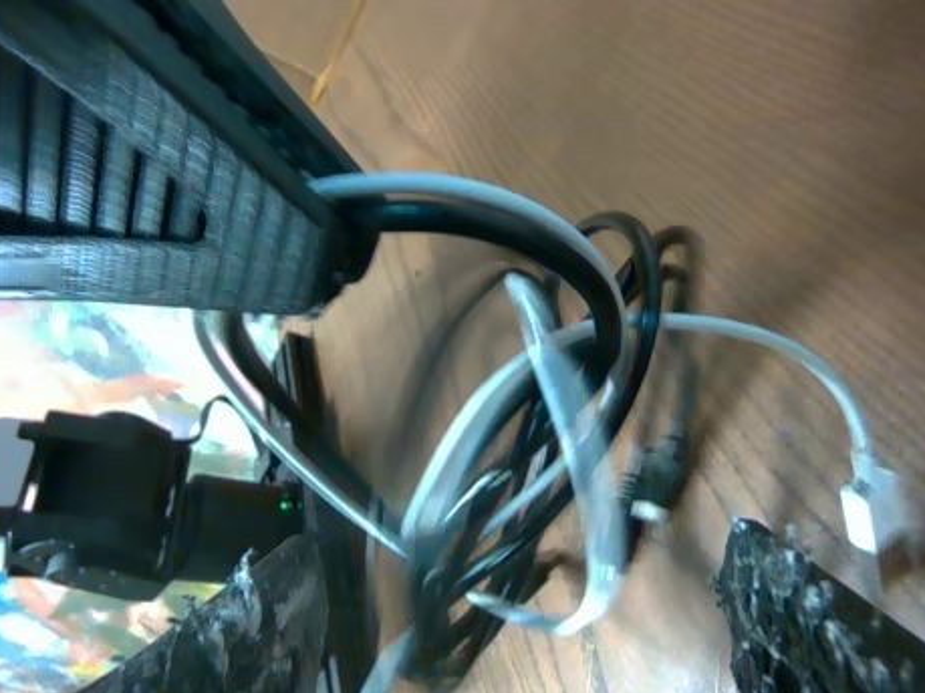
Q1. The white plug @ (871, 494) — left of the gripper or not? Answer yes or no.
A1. No

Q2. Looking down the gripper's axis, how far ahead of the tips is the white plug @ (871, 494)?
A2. 63 mm

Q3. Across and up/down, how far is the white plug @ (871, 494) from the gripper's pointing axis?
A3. Right by 91 mm and down by 27 mm

